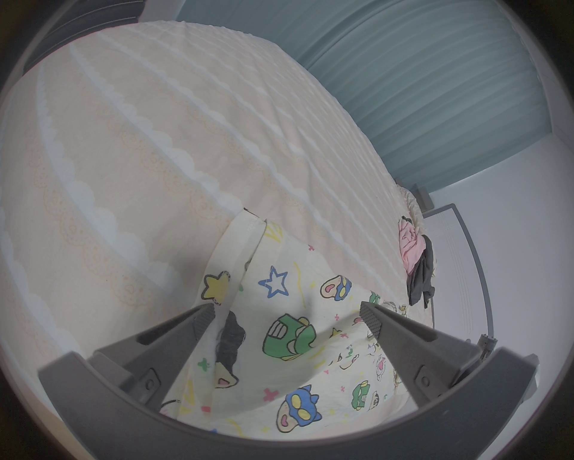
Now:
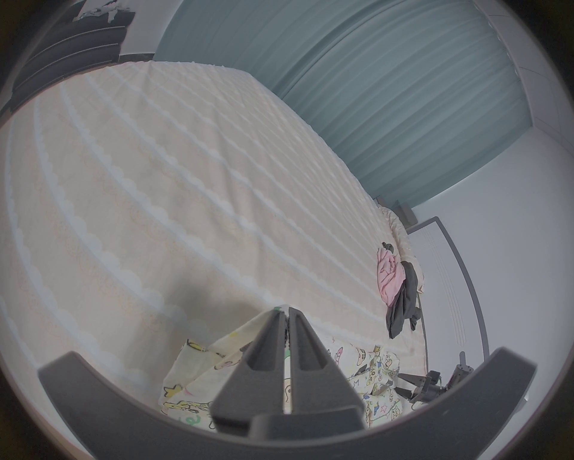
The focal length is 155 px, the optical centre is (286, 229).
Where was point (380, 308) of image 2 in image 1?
[402, 271]
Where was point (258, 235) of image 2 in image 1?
[305, 161]
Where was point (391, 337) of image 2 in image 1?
[410, 303]
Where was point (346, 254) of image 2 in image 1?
[374, 210]
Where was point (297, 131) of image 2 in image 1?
[324, 98]
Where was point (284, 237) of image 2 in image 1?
[326, 172]
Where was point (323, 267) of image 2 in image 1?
[358, 211]
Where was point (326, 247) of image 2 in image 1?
[359, 196]
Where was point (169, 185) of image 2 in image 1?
[224, 100]
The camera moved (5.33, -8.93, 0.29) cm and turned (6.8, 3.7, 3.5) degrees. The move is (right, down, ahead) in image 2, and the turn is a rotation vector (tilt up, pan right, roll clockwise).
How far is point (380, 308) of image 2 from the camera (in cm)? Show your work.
Same point in image 1: (402, 271)
Lens distortion: too large to triangulate
Estimated depth ~ 43.3 cm
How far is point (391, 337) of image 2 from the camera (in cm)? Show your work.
Same point in image 1: (410, 303)
Lens distortion: too large to triangulate
Estimated depth ~ 39.4 cm
